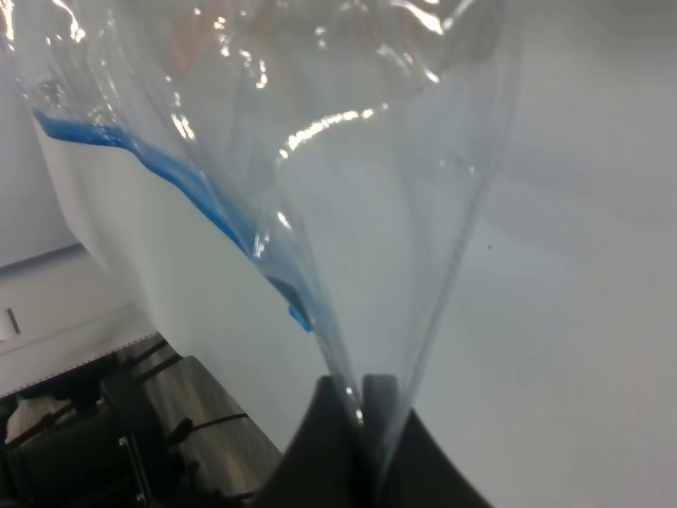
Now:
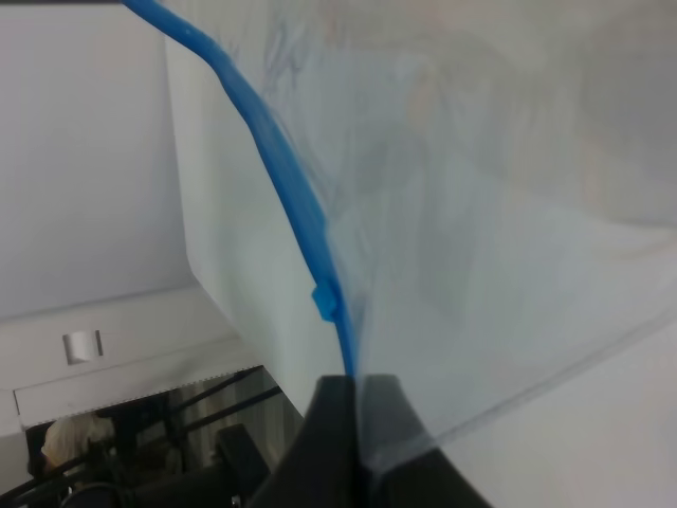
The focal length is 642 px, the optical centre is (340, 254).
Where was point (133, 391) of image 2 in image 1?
[61, 363]
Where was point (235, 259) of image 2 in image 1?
[92, 208]
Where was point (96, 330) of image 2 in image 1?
[8, 308]
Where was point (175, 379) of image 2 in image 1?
[102, 345]
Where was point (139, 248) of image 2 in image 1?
[13, 214]
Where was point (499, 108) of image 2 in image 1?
out of view
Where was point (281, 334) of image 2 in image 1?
[141, 274]
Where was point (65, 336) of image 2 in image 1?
out of view
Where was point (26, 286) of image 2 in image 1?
out of view
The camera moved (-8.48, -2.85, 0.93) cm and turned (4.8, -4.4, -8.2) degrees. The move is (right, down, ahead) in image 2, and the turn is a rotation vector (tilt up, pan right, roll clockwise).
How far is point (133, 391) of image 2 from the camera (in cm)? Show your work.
Same point in image 1: (61, 363)
Lens distortion: small
With the camera's turn undone = (61, 363) rotated by (-4.8, 4.4, 8.2) degrees = (98, 378)
Shift in x = 98 − 133 = -35 px
Pixels from centre = 98 − 340 = -242 px
Depth = (focal length × move right − pixels from centre × move ahead) / shift = (642 × (-8.48) − (-242) × 0.93) / (-35) = (-5444.16 − (-225.06)) / (-35) = -5219.1 / (-35) = 149.1 cm
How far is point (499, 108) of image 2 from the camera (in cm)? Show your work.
Same point in image 1: out of view, so can't triangulate
Estimated depth ≈ 28.3 cm
